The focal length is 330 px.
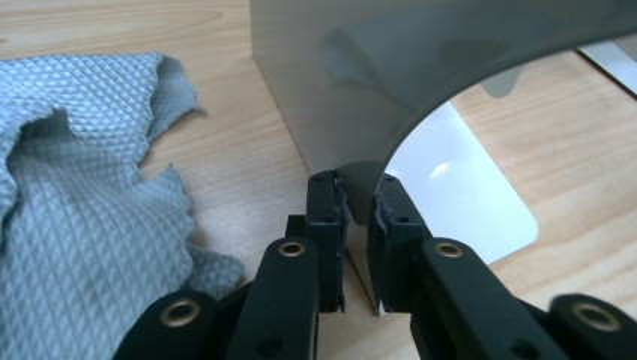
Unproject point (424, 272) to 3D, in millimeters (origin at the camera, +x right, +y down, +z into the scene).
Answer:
(22, 19, 67)

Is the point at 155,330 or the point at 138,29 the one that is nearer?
the point at 155,330

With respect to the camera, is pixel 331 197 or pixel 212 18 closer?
pixel 331 197

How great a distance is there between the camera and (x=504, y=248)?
5.22 inches

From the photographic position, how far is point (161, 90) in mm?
138

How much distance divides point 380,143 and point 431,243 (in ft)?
0.083

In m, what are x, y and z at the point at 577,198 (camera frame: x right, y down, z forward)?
(0.121, 0.009, 0.151)

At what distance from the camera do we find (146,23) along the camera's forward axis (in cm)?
16.6

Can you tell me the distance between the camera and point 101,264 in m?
0.078

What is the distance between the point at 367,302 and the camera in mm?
114

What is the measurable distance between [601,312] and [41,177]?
123 millimetres

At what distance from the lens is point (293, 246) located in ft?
0.235

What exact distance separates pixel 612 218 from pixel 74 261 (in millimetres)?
205

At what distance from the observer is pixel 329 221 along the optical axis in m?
0.078

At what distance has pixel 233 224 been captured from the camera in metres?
0.121

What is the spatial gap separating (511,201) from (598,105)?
0.333ft

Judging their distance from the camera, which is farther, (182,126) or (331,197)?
(182,126)
